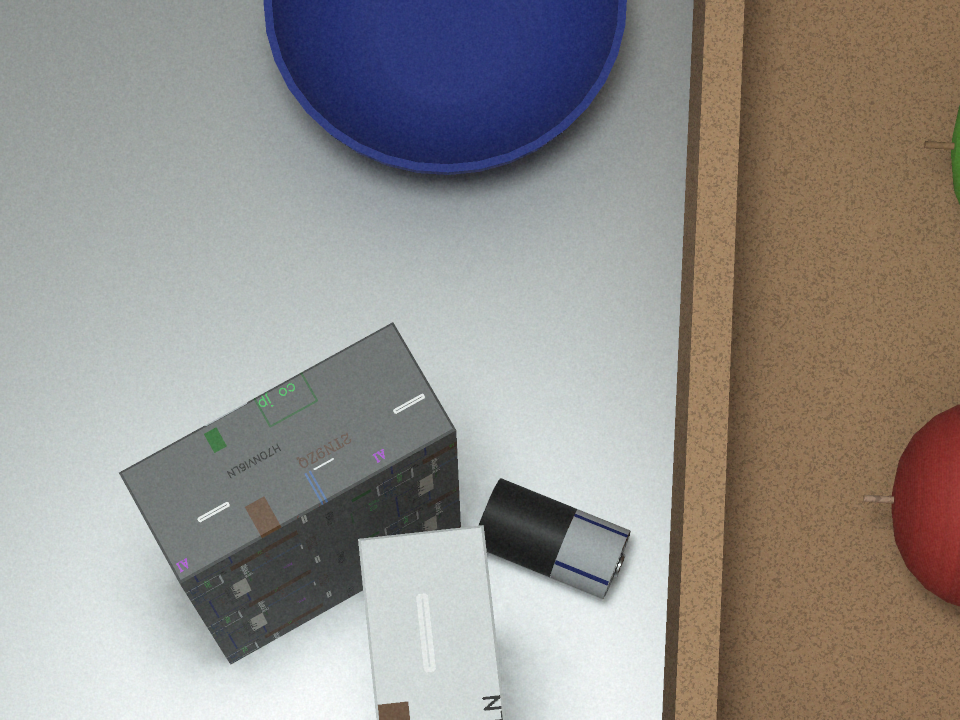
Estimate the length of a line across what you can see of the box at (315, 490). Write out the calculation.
Real size ≈ 9.4 cm
Endpoints: (172, 570), (448, 417)
Apparent size = √((448 - 172)² + (570 - 417)²) = 316 px
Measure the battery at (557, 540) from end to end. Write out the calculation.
Real size ≈ 5.1 cm
Endpoints: (484, 511), (620, 566)
Apparent size = √((620 - 484)² + (566 - 511)²) = 147 px
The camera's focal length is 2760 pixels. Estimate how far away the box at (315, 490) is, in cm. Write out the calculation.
Depth = focal length × real size / apparent size = 2760 × 9.4 / 316 = 82.1 cm
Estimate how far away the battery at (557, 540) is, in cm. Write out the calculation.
Depth = focal length × real size / apparent size = 2760 × 5.1 / 147 = 95.8 cm
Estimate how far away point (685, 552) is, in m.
0.91
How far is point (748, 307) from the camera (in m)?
1.00
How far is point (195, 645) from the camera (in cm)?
97.7
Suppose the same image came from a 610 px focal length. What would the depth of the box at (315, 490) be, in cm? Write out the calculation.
Depth = focal length × real size / apparent size = 610 × 9.4 / 316 = 18.1 cm
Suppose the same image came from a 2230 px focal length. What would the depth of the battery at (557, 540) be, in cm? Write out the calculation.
Depth = focal length × real size / apparent size = 2230 × 5.1 / 147 = 77.4 cm
